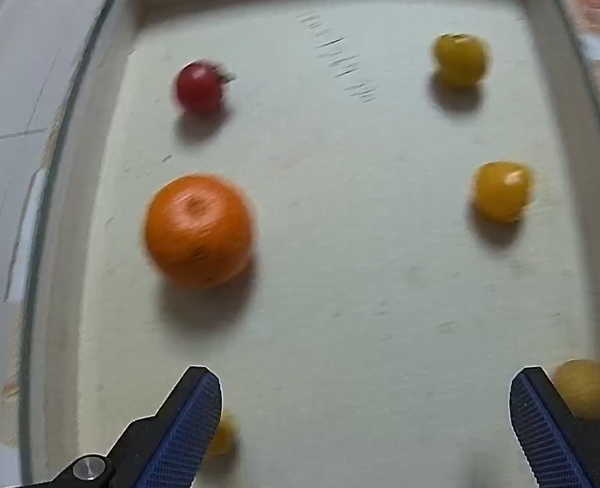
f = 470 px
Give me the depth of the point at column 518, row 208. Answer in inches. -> 5.8 in
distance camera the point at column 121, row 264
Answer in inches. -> 7.2 in
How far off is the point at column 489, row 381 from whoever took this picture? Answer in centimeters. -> 14.4 cm
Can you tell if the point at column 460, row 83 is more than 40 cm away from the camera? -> No
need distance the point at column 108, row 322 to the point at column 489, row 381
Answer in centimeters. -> 14.6 cm
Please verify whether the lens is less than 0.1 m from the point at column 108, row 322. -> No
